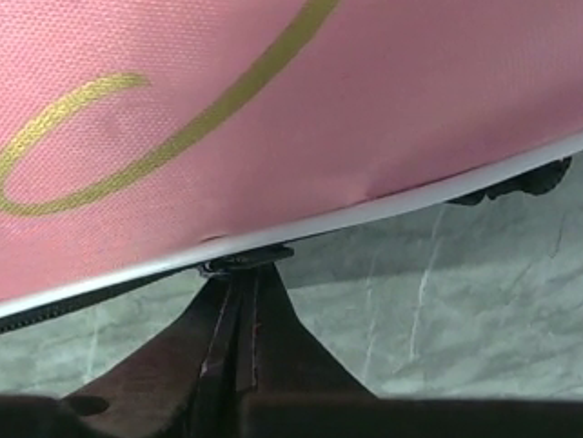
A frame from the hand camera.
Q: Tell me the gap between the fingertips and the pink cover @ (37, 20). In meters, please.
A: 0.079 meters
